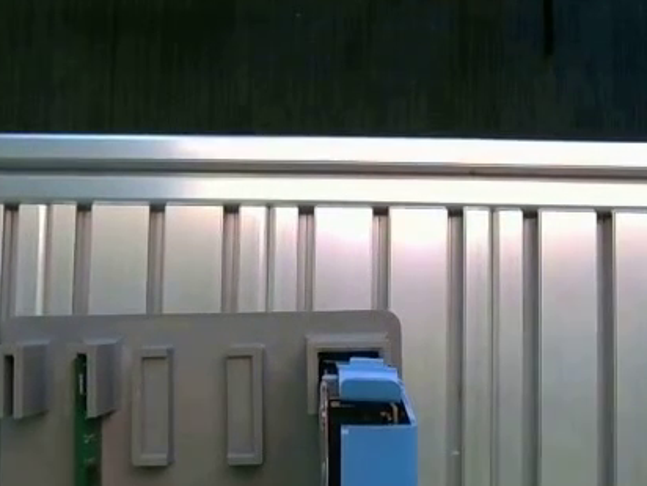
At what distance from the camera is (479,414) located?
0.32 meters

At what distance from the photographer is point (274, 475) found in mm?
306

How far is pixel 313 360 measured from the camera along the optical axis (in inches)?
11.61

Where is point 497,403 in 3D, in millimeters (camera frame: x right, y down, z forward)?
(91, 84, 318)

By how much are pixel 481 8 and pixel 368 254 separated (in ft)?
3.39

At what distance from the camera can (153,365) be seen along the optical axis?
1.011 ft

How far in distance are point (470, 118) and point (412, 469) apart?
3.582 feet

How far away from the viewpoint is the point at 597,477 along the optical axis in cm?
31.3

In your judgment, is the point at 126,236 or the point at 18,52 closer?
the point at 126,236

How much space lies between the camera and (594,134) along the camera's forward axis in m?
1.18

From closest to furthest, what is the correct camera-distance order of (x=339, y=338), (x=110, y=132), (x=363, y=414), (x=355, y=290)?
(x=363, y=414) < (x=339, y=338) < (x=355, y=290) < (x=110, y=132)

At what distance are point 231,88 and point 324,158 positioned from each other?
0.91 m

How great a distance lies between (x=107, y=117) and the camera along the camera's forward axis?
119.1cm

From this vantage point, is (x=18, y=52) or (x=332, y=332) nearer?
(x=332, y=332)

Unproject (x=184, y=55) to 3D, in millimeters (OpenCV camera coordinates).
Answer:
(-263, -352, 1206)

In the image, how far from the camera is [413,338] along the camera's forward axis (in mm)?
323

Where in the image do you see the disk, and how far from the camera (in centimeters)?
(372, 471), 16.2 centimeters
